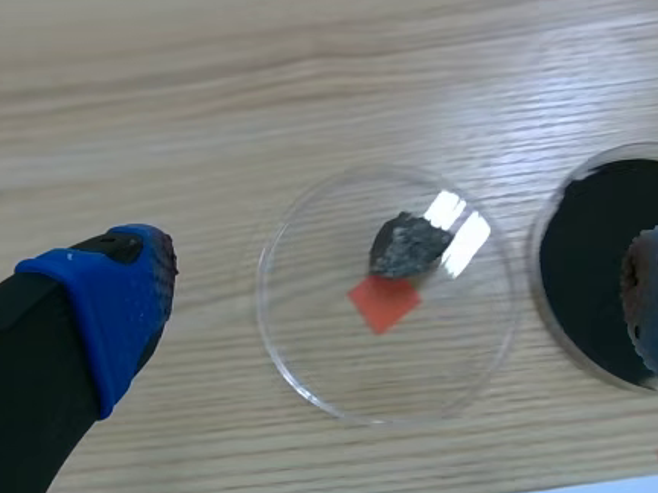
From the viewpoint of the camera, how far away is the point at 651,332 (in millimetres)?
103

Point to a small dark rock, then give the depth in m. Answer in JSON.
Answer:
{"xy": [408, 244], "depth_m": 0.204}

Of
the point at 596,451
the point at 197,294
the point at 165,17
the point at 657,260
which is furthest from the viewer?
the point at 165,17

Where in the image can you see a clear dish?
(300, 368)

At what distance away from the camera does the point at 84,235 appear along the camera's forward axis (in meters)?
0.23

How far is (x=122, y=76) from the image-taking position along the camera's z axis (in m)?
0.25

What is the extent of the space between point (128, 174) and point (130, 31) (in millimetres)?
65

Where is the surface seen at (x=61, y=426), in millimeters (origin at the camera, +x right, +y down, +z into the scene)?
(-39, 26, 88)

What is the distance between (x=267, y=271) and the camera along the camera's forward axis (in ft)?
0.73

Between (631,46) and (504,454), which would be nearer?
(504,454)

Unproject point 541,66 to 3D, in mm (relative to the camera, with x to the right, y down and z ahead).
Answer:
(85, -73, 238)

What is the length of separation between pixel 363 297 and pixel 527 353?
6.2 centimetres

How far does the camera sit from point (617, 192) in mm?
220

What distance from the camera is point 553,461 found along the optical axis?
0.650 feet

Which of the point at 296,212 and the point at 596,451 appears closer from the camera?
the point at 596,451

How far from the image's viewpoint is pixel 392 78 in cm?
24.1

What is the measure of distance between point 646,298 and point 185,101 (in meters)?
0.19

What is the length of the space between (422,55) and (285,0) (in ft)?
0.21

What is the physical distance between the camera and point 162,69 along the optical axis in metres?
0.25
